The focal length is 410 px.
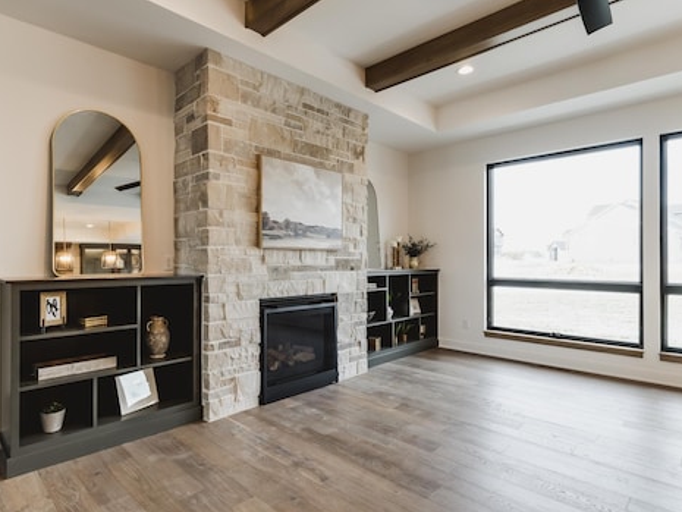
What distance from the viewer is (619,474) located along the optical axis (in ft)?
8.42

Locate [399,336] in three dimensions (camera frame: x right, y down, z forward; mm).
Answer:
(729, 1055, 5475)

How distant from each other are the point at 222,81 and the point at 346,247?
6.60 feet

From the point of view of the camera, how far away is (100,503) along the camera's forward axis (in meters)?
1.95

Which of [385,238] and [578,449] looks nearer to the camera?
[578,449]

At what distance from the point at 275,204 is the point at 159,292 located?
4.00ft

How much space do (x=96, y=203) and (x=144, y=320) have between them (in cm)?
97

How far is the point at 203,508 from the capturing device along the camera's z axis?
198cm

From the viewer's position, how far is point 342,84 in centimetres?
392

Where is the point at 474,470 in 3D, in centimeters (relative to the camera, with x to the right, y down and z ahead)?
(77, 127, 252)

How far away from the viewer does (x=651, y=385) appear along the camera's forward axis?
4.46m

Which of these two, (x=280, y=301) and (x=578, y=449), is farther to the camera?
(x=280, y=301)

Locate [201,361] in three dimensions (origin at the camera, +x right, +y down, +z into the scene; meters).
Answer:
(-1.10, 0.83, 3.10)

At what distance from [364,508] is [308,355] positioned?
6.36 feet

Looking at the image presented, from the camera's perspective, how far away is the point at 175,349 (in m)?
3.18

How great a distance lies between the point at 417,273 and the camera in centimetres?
571

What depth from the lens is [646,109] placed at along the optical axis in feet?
15.1

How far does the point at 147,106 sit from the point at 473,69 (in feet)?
10.1

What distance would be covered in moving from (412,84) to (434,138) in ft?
3.74

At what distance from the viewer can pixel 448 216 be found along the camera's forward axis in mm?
5907

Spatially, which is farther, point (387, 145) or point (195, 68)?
point (387, 145)

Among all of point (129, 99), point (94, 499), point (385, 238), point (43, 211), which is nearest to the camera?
point (94, 499)

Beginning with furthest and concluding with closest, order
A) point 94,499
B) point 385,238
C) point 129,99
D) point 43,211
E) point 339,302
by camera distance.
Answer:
1. point 385,238
2. point 339,302
3. point 129,99
4. point 43,211
5. point 94,499
